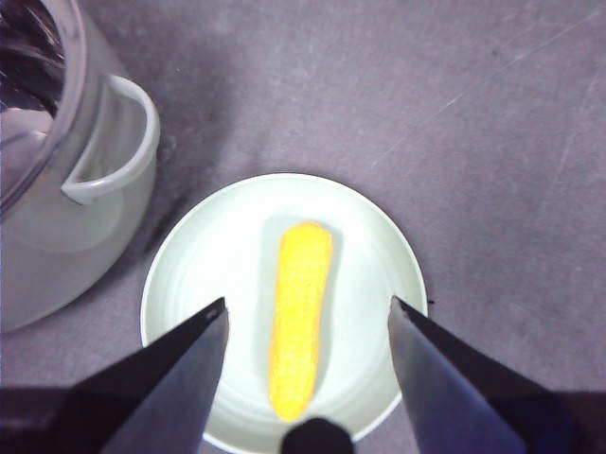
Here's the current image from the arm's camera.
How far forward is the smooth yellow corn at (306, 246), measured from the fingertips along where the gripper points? 16.0 cm
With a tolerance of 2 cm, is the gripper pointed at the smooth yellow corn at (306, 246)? No
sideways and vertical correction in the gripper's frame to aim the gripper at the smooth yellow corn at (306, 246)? Left by 0.3 cm; down by 5.0 cm
